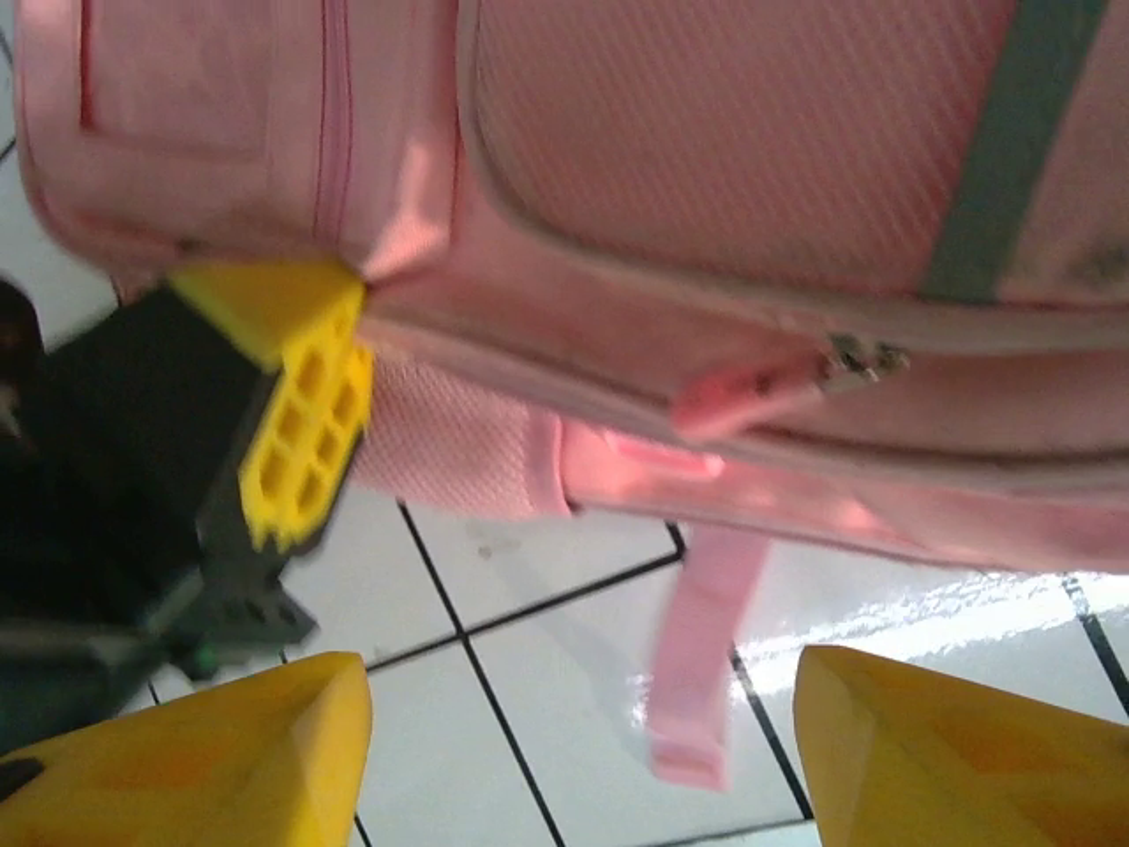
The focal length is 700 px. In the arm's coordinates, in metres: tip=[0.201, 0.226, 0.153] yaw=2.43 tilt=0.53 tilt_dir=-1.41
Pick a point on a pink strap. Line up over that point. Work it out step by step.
Pink strap: at (727, 556)
Spot straight below the gripper: (733, 511)
Gap right in the picture ~ -0.010 m
Gap up in the picture ~ -0.026 m
Picture right, in the arm's axes = (cos(yaw), sin(yaw)) = (cos(2.43), sin(2.43)) = (-0.757, 0.653)
Picture up, in the arm's axes = (-sin(yaw), cos(yaw)) = (-0.653, -0.757)
Move = gap right * picture right + gap up * picture up = -0.010 * (-0.757, 0.653) + (-0.026) * (-0.653, -0.757) = (0.025, 0.013) m
New position = tip + move = (0.201, 0.226) + (0.025, 0.013) = (0.226, 0.239) m
Length of the move = sqrt(0.025**2 + 0.013**2) = 0.028 m
Lined up before the move (within 0.02 m)? 0.028 >= 0.02, so no
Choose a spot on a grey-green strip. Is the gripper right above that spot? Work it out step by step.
Grey-green strip: at (1052, 34)
Spot straight below the gripper: (733, 511)
Gap right in the picture ~ 0.057 m
Gap up in the picture ~ 0.091 m
Picture right, in the arm's axes = (cos(yaw), sin(yaw)) = (cos(2.43), sin(2.43)) = (-0.757, 0.653)
Picture up, in the arm's axes = (-sin(yaw), cos(yaw)) = (-0.653, -0.757)
Move = gap right * picture right + gap up * picture up = 0.057 * (-0.757, 0.653) + 0.091 * (-0.653, -0.757) = (-0.103, -0.032) m
New position = tip + move = (0.201, 0.226) + (-0.103, -0.032) = (0.098, 0.194) m
Length of the move = sqrt((-0.103)**2 + (-0.032)**2) = 0.108 m
Lined up (within 0.02 m)? 0.108 >= 0.02, so no
